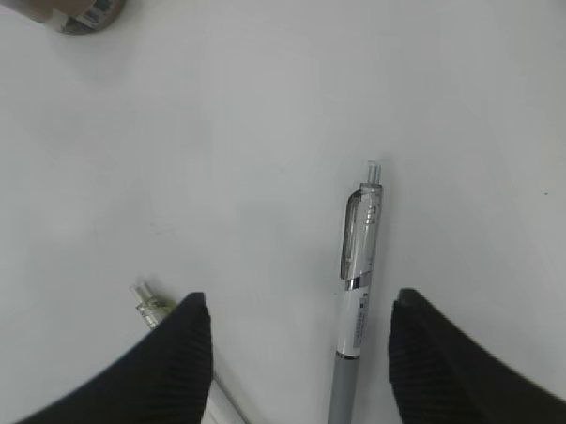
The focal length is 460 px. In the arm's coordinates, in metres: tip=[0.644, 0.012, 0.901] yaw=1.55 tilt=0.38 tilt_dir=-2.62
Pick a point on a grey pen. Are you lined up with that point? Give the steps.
Grey pen: at (363, 206)
Where the gripper would land: (338, 236)
Offset right in the picture ≈ 0.013 m
Offset up in the picture ≈ 0.015 m
Picture right, in the arm's axes = (cos(yaw), sin(yaw)) = (cos(1.55), sin(1.55)) = (0.021, 1.000)
Picture up, in the arm's axes = (-sin(yaw), cos(yaw)) = (-1.000, 0.021)
Move = offset right · picture right + offset up · picture up = 0.013 · (0.021, 1.000) + 0.015 · (-1.000, 0.021) = (-0.015, 0.013) m
New position = tip + move = (0.644, 0.012) + (-0.015, 0.013) = (0.629, 0.025) m
Length of the move = √((-0.015)² + 0.013²) = 0.01985 m
Lined up (within 0.02 m)? 0.01985 < 0.02, so yes
